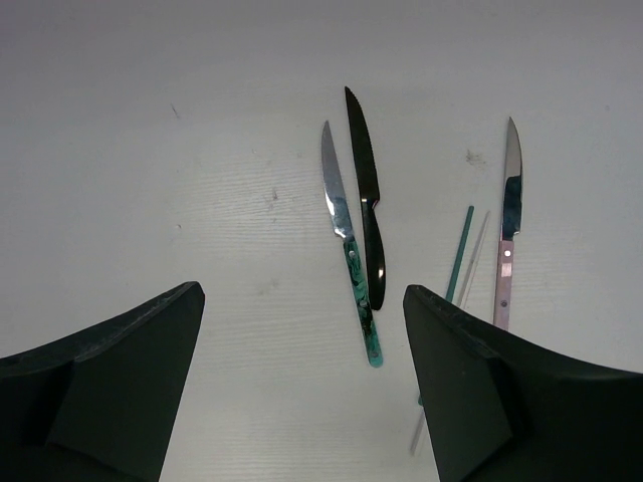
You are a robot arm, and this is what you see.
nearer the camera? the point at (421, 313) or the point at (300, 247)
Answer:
the point at (421, 313)
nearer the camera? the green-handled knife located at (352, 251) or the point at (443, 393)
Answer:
the point at (443, 393)
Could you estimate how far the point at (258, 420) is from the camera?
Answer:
35.1 centimetres
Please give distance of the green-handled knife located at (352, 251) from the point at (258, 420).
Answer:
17.4 centimetres
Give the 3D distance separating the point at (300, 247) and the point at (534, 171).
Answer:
23.3 centimetres
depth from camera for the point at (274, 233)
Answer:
36.9 centimetres
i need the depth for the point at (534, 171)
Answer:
36.8 centimetres
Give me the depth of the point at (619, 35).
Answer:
38.0 centimetres
